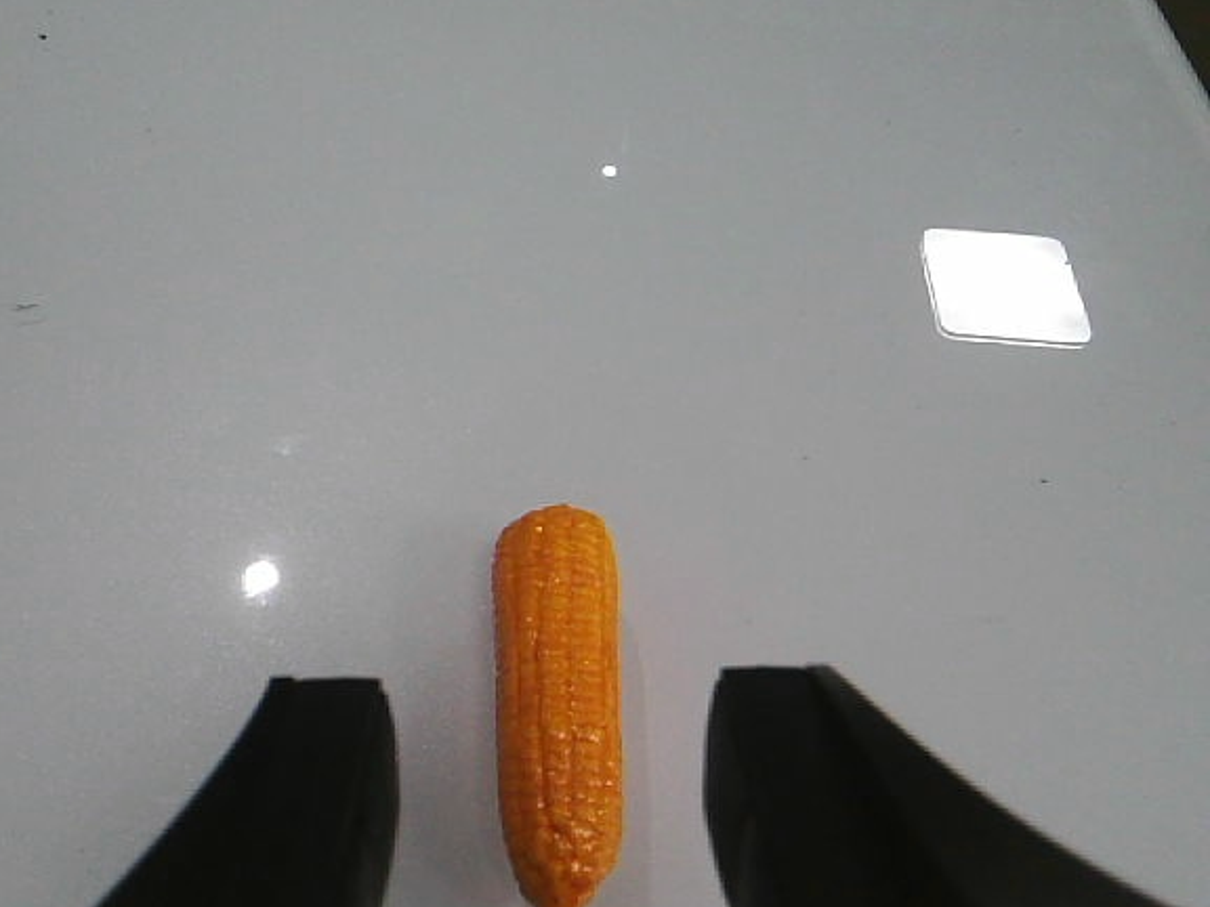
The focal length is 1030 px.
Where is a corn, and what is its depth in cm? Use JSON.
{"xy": [553, 576], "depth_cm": 34.3}
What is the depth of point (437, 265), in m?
0.495
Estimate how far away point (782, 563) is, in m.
0.403
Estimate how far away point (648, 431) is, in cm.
43.9
